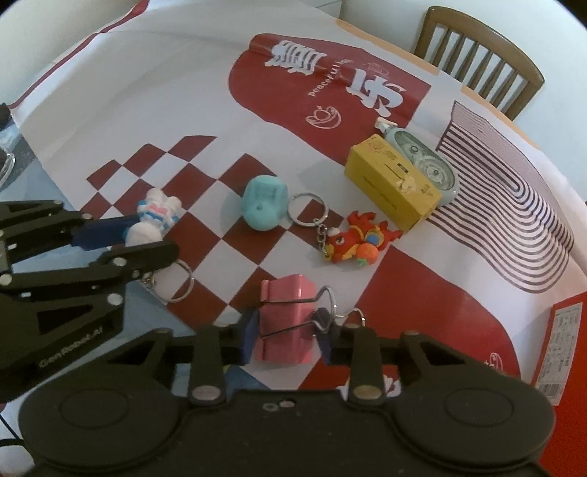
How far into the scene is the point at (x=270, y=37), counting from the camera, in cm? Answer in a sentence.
Measured from the camera, the point at (x=270, y=37) is 27 centimetres away.
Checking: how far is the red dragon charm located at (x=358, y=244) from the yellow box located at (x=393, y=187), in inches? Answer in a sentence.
Going straight from the red dragon charm located at (x=358, y=244) to the yellow box located at (x=393, y=187) covers 2 inches.
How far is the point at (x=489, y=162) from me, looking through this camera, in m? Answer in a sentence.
The z-distance from the camera to the point at (x=489, y=162) is 0.22 metres.
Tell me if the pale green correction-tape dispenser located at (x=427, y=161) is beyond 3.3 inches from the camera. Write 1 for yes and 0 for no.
1
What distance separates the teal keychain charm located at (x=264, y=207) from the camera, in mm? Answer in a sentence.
The estimated depth of the teal keychain charm located at (x=264, y=207) from the camera is 175 millimetres.
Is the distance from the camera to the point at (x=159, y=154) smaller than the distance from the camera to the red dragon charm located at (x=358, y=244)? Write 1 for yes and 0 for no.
0
